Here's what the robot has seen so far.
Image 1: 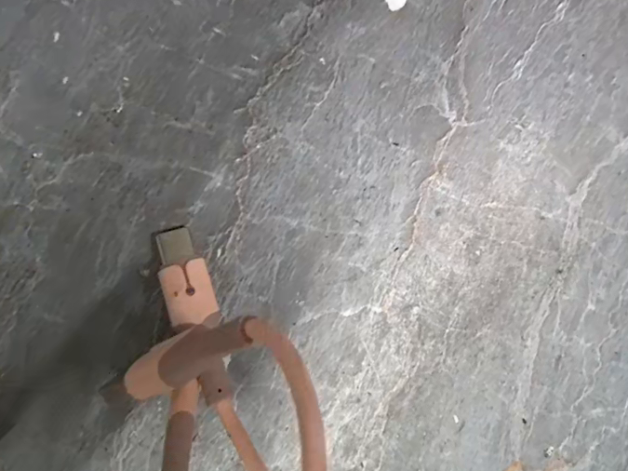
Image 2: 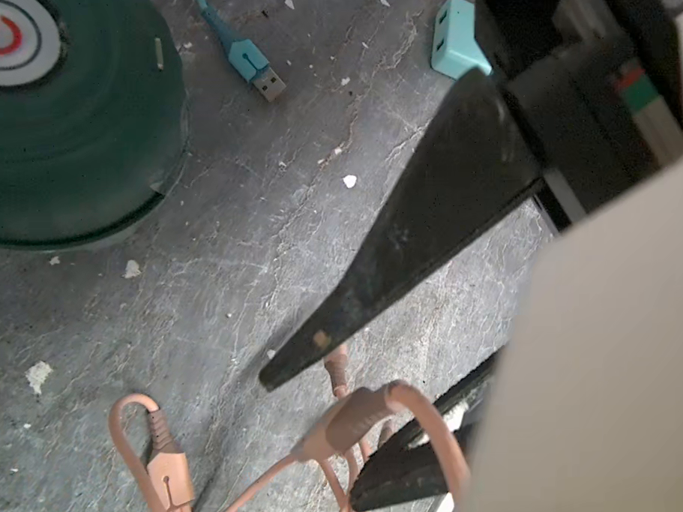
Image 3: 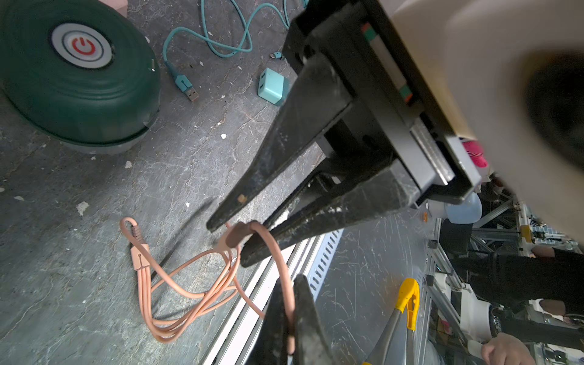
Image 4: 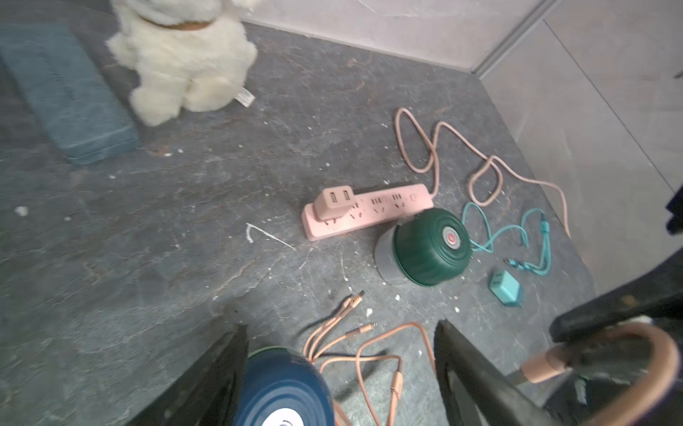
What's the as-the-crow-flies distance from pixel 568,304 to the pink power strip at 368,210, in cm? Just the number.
49
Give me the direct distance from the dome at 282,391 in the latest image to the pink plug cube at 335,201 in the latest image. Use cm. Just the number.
18
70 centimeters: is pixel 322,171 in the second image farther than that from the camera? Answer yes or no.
No.
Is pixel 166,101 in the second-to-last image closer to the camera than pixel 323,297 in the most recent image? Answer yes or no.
Yes.
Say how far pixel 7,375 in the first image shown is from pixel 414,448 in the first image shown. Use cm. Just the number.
10
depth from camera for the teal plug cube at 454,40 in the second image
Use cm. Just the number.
30
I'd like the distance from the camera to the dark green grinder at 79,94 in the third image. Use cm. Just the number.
12
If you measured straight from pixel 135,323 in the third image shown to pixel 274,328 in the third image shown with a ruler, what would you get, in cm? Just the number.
22
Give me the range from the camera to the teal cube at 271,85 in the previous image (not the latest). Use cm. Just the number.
32
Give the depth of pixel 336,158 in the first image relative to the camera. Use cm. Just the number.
16
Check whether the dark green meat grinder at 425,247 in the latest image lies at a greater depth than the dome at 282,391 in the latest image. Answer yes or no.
Yes.
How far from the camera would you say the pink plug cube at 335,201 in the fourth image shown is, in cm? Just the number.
28
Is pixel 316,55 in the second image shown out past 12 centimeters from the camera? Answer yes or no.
Yes.
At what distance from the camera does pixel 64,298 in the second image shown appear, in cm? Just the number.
26
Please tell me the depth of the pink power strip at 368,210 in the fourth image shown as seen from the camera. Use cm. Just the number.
35
